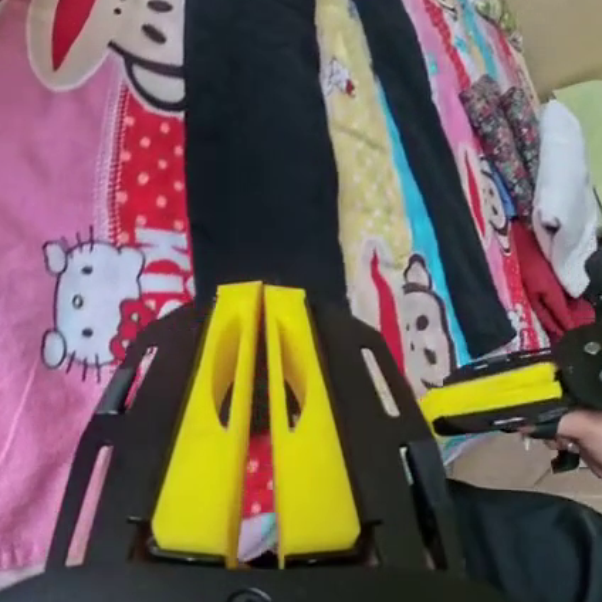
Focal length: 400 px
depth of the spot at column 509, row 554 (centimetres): 74.4
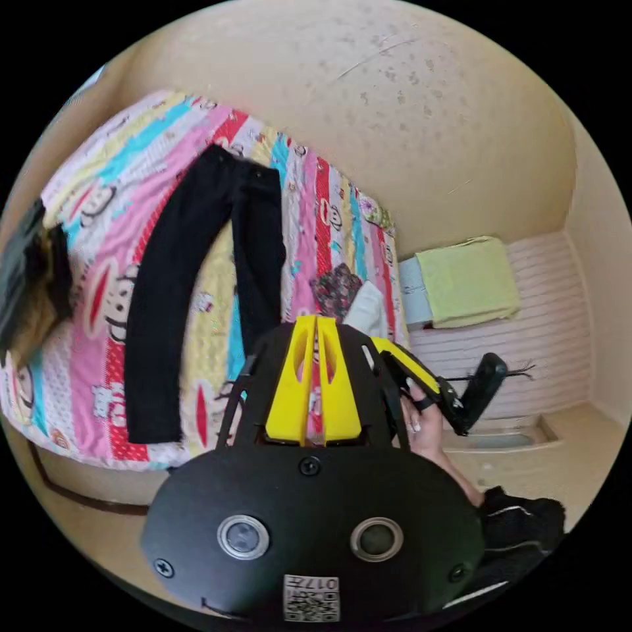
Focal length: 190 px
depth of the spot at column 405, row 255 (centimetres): 302.5
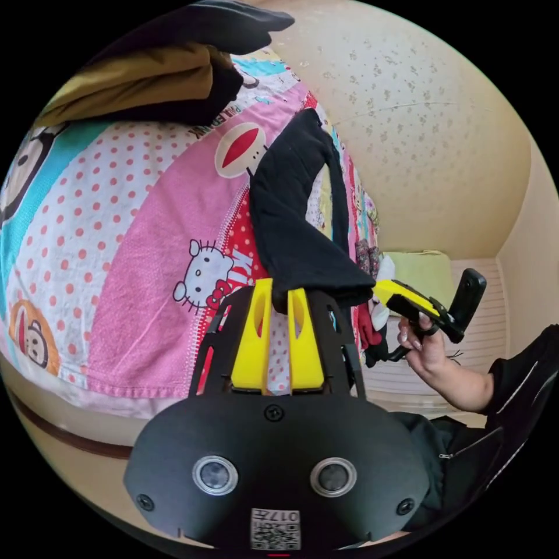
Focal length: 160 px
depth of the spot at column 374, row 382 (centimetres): 309.0
